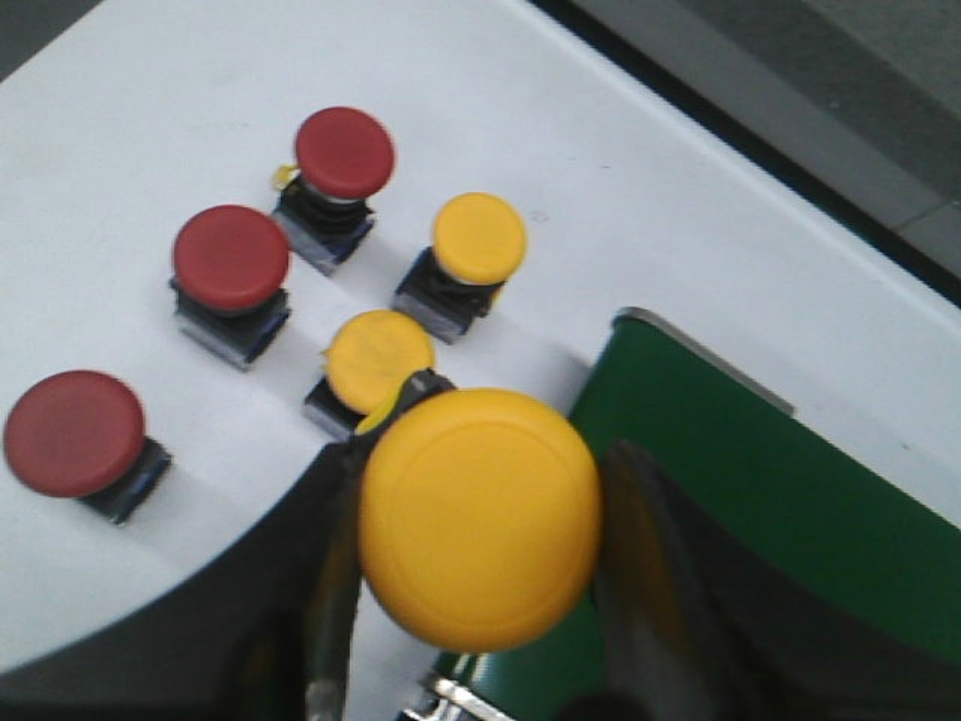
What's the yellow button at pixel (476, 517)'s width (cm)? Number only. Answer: 3.7
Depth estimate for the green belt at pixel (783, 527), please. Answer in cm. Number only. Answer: 28.4
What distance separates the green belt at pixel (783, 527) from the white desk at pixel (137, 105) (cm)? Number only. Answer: 33.2
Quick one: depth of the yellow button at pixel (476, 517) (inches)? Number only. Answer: 4.3
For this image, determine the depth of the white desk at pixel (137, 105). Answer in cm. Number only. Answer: 34.1
